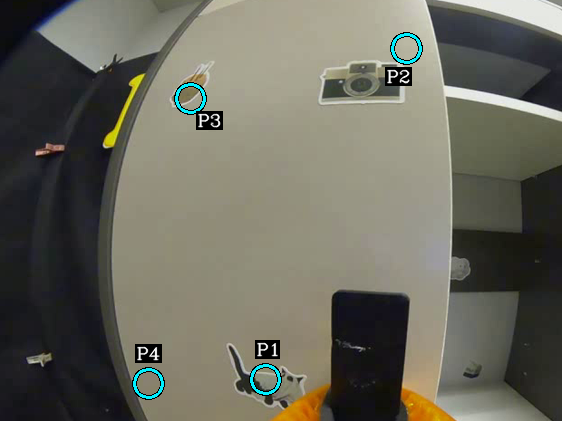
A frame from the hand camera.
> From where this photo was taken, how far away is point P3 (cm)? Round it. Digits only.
23
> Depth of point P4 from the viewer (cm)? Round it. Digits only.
20
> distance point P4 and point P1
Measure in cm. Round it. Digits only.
12
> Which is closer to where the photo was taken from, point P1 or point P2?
point P1
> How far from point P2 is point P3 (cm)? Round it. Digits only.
18
